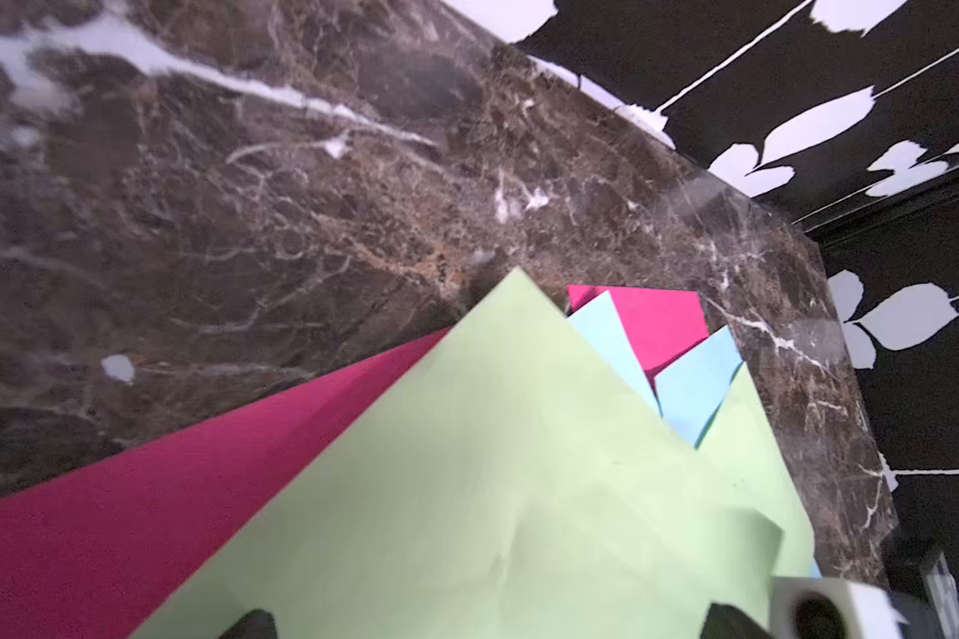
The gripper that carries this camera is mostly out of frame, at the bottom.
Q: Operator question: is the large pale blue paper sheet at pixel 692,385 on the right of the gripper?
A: yes
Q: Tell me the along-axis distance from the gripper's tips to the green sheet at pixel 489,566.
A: 42 millimetres.
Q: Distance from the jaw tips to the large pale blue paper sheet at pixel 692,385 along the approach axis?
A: 183 millimetres forward.
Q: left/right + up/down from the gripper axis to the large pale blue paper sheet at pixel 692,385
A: 133 millimetres right and 41 millimetres down.
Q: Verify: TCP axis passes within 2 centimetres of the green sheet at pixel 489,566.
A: no
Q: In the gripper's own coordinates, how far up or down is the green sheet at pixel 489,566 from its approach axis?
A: 31 millimetres down.
